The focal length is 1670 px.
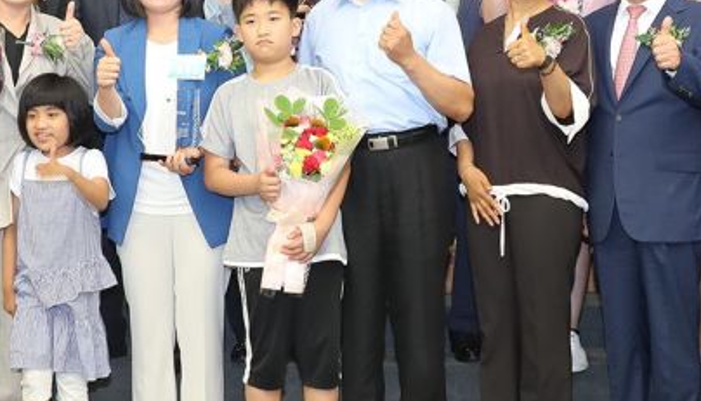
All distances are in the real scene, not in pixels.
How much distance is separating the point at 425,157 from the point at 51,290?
114 centimetres

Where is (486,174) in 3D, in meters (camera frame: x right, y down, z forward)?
(0.39, -0.07, 4.78)

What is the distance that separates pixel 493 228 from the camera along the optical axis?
4.79 metres

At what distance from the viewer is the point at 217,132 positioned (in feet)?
15.5

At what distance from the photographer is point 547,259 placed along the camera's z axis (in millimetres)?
4743

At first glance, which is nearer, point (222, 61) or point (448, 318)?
point (222, 61)

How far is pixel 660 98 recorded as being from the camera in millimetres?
4662

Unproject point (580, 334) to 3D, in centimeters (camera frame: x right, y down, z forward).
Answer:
(80, 47, 582)

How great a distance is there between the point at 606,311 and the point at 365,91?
949 millimetres

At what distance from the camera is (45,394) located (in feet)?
15.9

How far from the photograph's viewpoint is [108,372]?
16.1 ft

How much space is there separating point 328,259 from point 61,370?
33.3 inches

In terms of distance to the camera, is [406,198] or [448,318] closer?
[406,198]

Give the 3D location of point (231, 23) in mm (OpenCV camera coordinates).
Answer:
(-373, -555, 5228)

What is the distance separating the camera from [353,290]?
4791 millimetres

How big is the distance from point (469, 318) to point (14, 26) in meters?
1.76

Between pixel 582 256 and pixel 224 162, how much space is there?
1504 millimetres

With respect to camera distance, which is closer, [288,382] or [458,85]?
[458,85]

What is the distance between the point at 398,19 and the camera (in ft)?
14.7

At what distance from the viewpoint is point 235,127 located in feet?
15.5

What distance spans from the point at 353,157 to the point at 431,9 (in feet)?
1.56
